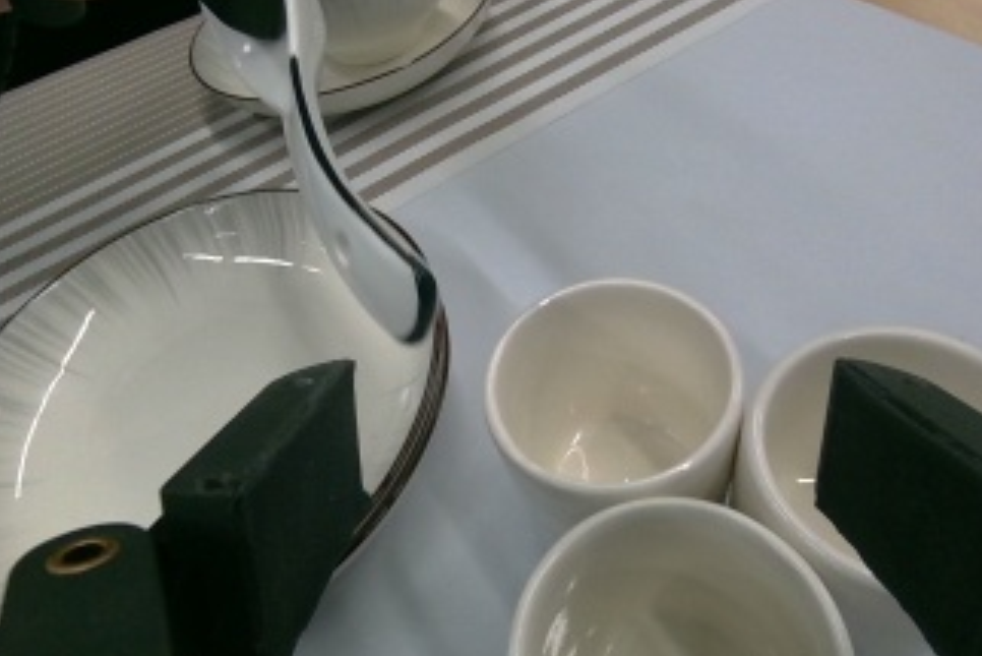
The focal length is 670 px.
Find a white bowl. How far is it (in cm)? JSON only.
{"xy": [678, 630], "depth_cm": 17.9}
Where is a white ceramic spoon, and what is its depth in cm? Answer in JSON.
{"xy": [269, 35], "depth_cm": 16.3}
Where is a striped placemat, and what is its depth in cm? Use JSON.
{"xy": [111, 144], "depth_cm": 39.3}
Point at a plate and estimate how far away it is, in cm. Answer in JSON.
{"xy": [205, 306], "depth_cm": 27.4}
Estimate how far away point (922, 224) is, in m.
0.256
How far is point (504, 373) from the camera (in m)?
0.168
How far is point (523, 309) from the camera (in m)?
0.264
